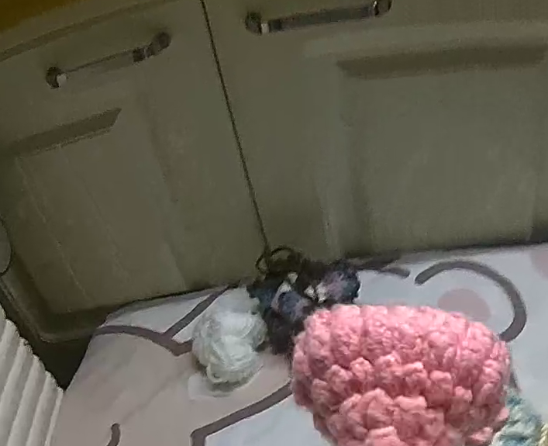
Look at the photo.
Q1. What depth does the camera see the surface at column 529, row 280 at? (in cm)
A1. 49.0 centimeters

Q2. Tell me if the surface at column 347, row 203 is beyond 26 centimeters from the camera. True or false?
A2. true

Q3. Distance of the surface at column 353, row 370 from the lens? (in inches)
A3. 5.5 inches

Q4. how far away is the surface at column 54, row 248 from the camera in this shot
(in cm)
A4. 55.6 centimeters

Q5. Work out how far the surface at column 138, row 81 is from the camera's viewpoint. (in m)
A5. 0.456 meters

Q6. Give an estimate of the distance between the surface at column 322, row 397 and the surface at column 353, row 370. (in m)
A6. 0.011 meters

